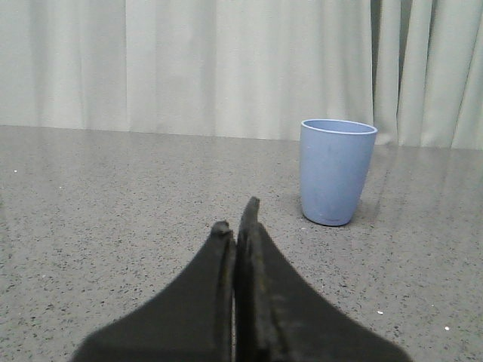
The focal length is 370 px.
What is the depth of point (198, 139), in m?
0.77
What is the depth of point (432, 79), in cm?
78.1
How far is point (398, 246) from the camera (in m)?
0.37
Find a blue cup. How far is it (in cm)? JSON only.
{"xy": [336, 147], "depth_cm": 36.3}
